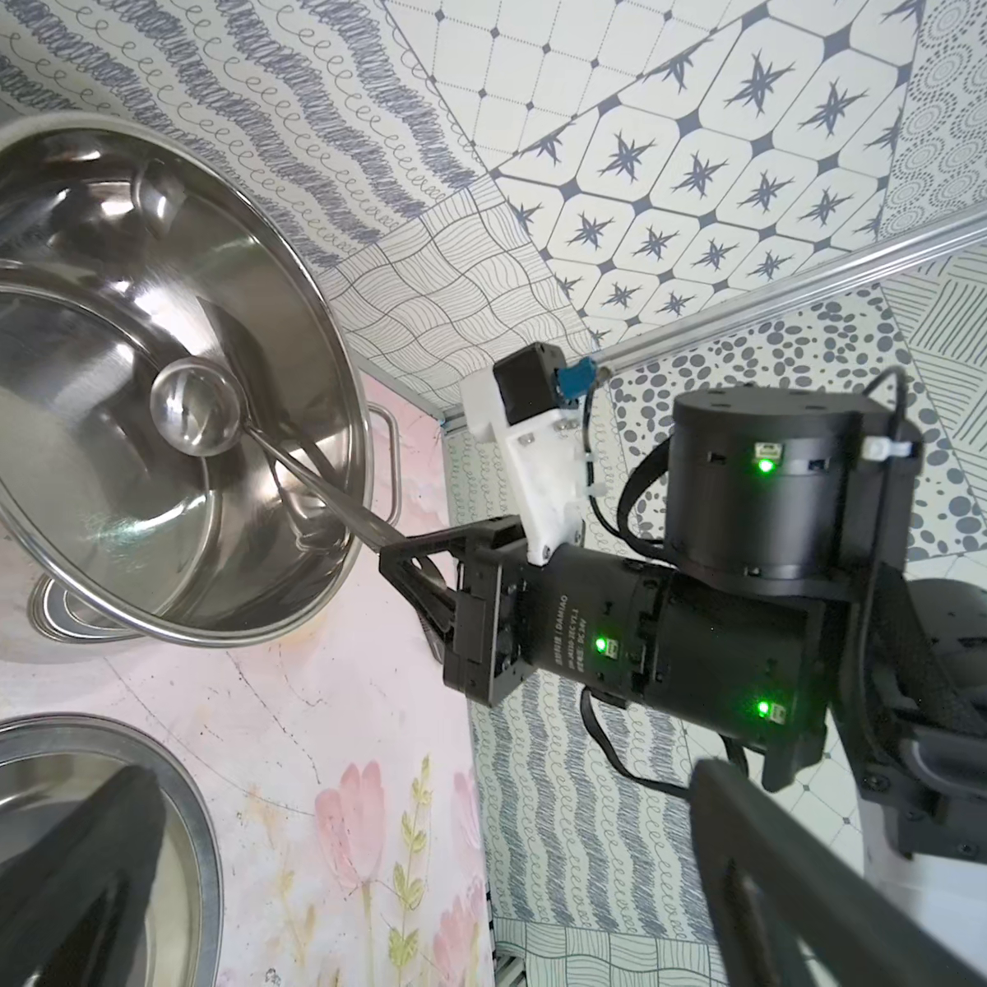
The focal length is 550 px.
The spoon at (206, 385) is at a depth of 45 cm.
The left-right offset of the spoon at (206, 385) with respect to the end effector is 18 cm left.
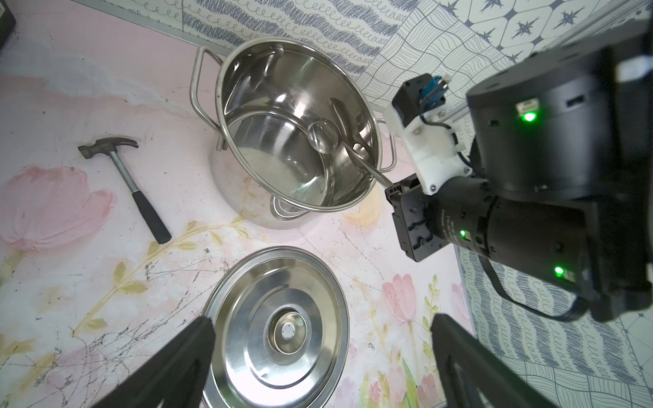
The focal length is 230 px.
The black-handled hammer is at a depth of 33 cm.
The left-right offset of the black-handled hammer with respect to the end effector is 31 cm left.
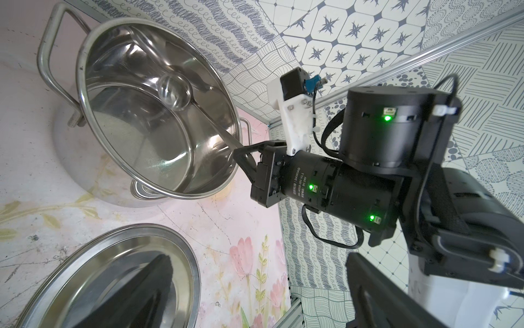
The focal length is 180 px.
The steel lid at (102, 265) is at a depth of 29 cm.
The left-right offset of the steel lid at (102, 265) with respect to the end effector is 24 cm left.
